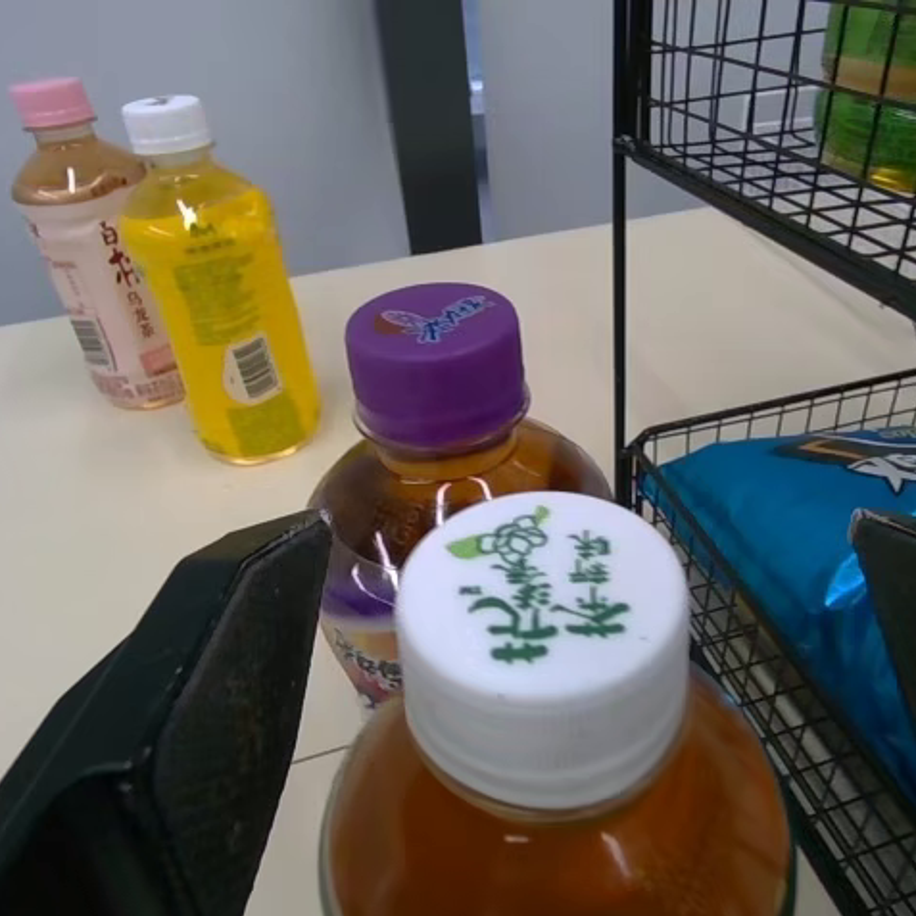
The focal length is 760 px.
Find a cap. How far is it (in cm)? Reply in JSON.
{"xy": [542, 619], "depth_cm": 6.7}
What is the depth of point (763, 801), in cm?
8.9
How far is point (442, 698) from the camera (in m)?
0.07
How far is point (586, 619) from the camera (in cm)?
6.7
